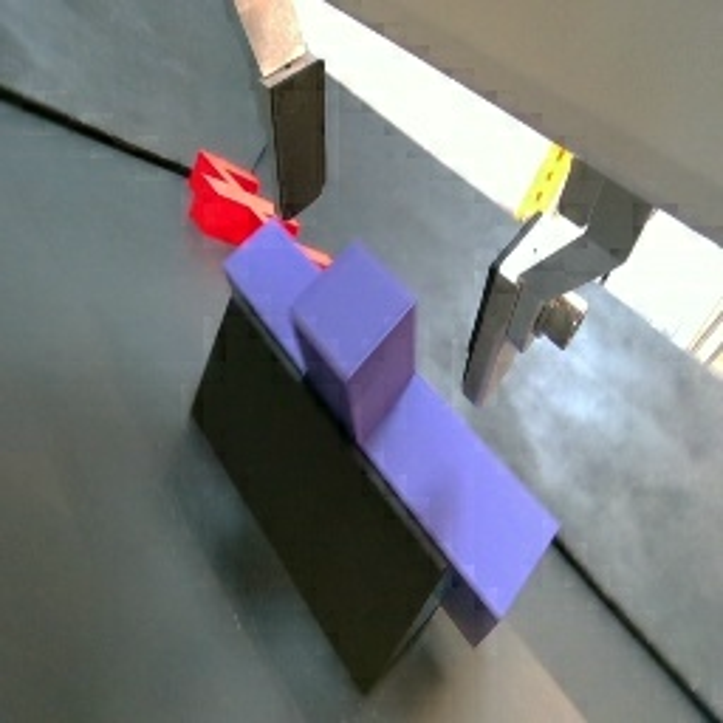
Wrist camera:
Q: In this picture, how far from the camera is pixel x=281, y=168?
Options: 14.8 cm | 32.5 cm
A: 14.8 cm
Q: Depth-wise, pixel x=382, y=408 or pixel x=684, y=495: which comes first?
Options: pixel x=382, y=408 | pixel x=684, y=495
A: pixel x=382, y=408
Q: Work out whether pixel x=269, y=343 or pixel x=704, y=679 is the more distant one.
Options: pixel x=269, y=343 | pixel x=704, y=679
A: pixel x=704, y=679
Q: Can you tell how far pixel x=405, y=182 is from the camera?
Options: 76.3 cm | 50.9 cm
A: 50.9 cm
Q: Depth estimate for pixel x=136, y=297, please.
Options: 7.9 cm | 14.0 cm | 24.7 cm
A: 24.7 cm
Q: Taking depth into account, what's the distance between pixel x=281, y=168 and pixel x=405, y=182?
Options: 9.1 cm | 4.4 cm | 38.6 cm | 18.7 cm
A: 38.6 cm
